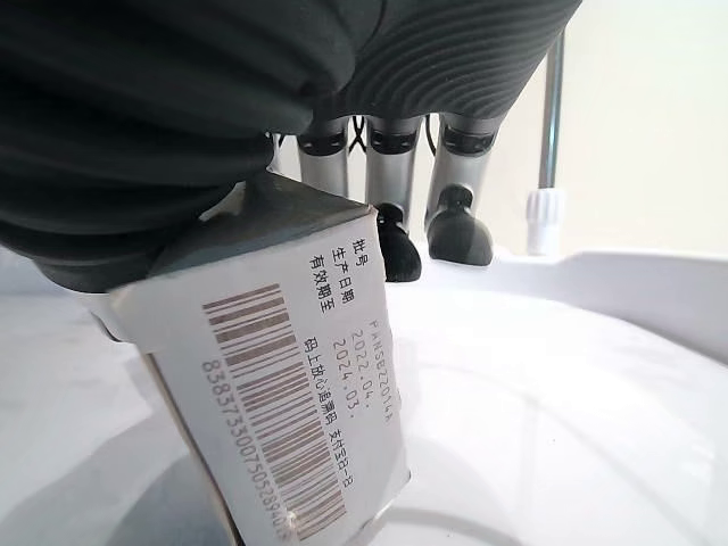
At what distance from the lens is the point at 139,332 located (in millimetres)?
59
